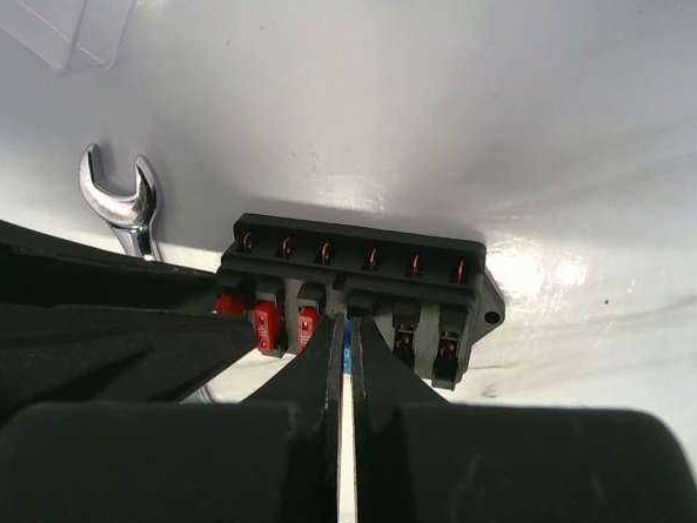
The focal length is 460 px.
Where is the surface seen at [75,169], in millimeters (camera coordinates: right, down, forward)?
(-114, -38, 194)

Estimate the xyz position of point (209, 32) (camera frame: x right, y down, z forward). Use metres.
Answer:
(-0.045, -0.075, 0.152)

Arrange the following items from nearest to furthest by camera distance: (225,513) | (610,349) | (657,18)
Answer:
(225,513), (657,18), (610,349)

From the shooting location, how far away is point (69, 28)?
16.4 cm

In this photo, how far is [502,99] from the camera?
0.139 m

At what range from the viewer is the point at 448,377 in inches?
6.30

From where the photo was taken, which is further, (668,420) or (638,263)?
(668,420)

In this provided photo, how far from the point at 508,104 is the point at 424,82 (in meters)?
0.026

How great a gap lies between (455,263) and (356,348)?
0.064 metres

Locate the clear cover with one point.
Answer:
[60,25]

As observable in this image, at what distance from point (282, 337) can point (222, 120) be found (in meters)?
0.081

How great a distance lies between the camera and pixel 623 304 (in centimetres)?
16.1

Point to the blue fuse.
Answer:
(346,349)

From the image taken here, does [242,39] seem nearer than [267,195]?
Yes

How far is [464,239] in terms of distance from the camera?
16.4 centimetres

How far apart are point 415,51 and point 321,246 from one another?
0.071 meters

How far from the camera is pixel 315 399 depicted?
7.9cm

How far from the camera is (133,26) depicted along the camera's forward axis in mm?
158

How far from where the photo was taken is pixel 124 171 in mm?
187
